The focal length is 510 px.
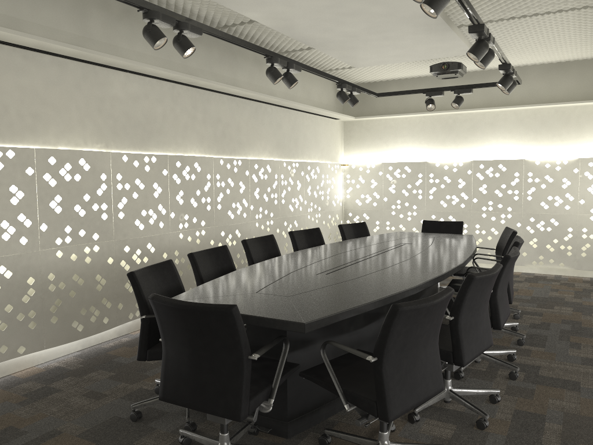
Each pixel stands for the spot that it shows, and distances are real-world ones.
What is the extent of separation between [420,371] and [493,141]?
204 inches

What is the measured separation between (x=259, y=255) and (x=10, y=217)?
1678mm

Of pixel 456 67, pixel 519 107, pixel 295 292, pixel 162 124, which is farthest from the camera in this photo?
pixel 519 107

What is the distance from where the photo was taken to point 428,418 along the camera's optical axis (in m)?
2.58

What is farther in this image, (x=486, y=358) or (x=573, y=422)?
(x=486, y=358)

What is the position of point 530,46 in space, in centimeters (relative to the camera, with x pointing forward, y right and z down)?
(509, 232, -175)

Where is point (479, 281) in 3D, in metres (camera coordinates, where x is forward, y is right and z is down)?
(2.40, 0.86, 0.28)

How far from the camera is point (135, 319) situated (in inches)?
159

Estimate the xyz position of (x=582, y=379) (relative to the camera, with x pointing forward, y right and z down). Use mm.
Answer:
(3054, 1703, 932)

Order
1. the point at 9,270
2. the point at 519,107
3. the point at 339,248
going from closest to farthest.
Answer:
the point at 9,270
the point at 339,248
the point at 519,107

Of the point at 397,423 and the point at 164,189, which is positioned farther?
the point at 164,189

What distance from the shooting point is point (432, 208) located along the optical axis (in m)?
6.80

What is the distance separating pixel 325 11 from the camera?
294 centimetres

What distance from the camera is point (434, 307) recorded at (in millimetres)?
1954

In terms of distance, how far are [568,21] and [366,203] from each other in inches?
138

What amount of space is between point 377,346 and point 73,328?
2461mm

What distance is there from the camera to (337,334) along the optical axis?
2.61 meters

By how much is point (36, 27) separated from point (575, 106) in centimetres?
566

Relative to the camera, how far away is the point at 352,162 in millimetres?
7456

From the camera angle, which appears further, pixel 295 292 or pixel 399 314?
pixel 295 292

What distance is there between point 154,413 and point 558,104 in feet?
18.0

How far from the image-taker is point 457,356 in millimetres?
2431

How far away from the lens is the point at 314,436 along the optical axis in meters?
2.40
